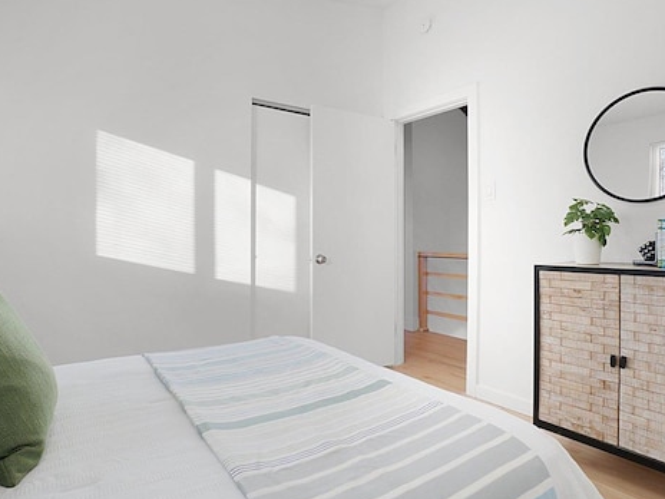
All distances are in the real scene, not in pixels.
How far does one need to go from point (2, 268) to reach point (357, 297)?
90.1 inches

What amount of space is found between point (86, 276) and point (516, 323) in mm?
2677

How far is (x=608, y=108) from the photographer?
2.23 meters

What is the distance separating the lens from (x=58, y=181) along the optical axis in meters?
2.92

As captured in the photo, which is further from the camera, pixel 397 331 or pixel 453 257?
pixel 453 257

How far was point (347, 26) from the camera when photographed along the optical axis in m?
3.70

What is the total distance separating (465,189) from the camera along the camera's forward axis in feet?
17.4

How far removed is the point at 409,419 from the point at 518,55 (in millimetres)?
2437

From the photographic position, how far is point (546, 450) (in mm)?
956

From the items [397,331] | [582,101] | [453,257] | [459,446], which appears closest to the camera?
[459,446]

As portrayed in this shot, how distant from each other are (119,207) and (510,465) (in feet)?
9.37

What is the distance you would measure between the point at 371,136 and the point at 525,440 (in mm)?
2972

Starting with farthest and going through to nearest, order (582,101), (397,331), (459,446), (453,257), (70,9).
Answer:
(453,257)
(397,331)
(70,9)
(582,101)
(459,446)

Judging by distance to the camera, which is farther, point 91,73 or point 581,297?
point 91,73

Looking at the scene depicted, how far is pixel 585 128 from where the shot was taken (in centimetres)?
236

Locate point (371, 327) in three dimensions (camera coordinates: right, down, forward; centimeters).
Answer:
(31, 61, 362)

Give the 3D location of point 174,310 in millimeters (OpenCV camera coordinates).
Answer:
(-1077, 416, 3199)

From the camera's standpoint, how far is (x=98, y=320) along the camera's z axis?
301cm

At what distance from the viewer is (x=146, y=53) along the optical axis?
123 inches

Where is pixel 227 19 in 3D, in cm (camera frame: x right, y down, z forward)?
(-75, -165, 334)

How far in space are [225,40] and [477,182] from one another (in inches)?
80.3

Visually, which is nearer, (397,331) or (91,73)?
(91,73)

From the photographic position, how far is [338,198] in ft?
11.4
